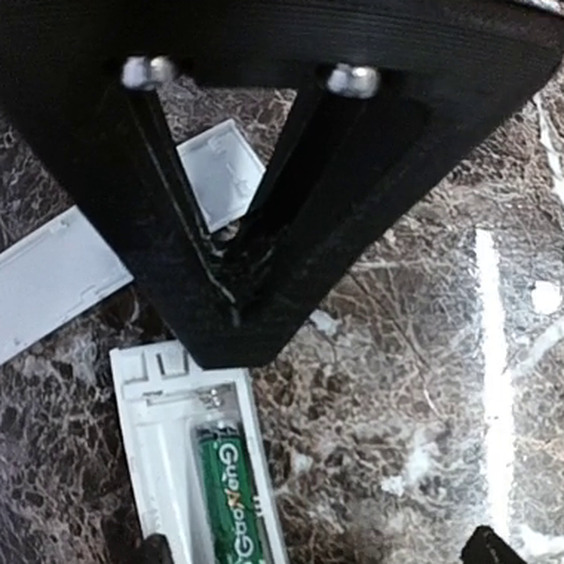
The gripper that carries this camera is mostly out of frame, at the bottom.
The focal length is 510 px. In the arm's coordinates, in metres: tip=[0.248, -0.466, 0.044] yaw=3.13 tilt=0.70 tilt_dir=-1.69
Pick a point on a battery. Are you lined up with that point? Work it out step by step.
Battery: at (221, 446)
Where the gripper would land if lowered straight down: (312, 533)
Error right in the image ≈ -0.019 m
Error up in the image ≈ 0.024 m
Image right, in the arm's axes = (cos(yaw), sin(yaw)) = (cos(3.13), sin(3.13)) = (-1.000, 0.012)
Image up, in the arm's axes = (-sin(yaw), cos(yaw)) = (-0.012, -1.000)
Move = error right * image right + error up * image up = -0.019 * (-1.000, 0.012) + 0.024 * (-0.012, -1.000) = (0.019, -0.024) m
New position = tip + move = (0.248, -0.466) + (0.019, -0.024) = (0.267, -0.490) m
Distance to move = sqrt(0.019^2 + (-0.024)^2) = 0.031 m
Lined up (within 0.02 m)? 0.031 >= 0.02, so no
